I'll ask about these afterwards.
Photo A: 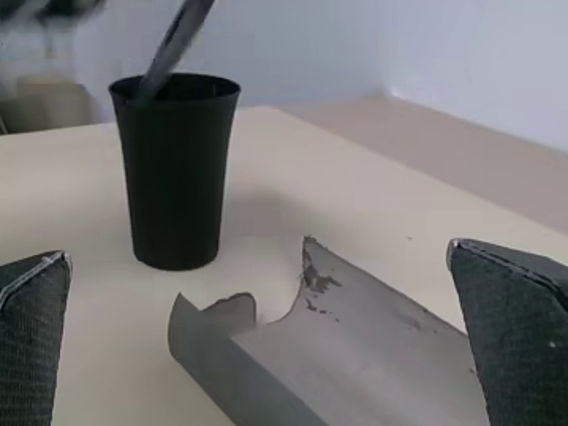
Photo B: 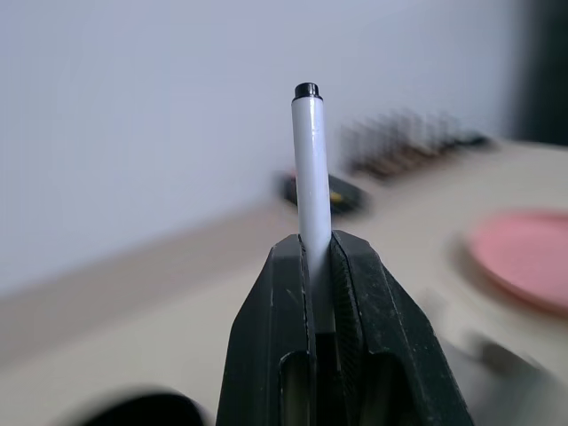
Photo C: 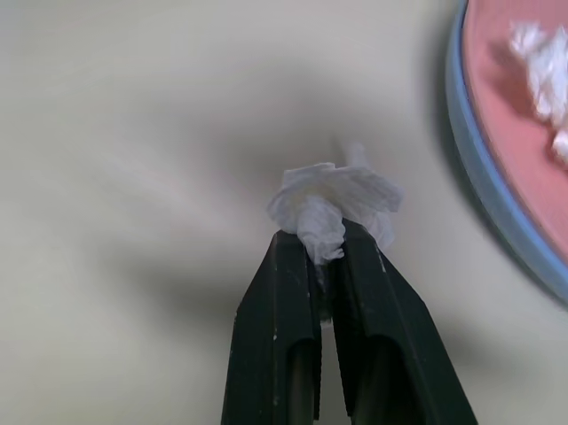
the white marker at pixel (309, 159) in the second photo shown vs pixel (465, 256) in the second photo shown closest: the white marker at pixel (309, 159) in the second photo shown
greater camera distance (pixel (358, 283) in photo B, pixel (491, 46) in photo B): pixel (491, 46) in photo B
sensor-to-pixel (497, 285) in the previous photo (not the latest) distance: 0.396m
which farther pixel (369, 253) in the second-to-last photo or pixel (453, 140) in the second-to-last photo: pixel (453, 140) in the second-to-last photo
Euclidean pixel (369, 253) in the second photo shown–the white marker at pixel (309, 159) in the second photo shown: 0.032m
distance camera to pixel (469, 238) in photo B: 0.494m
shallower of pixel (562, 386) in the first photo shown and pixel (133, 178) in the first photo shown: pixel (562, 386) in the first photo shown
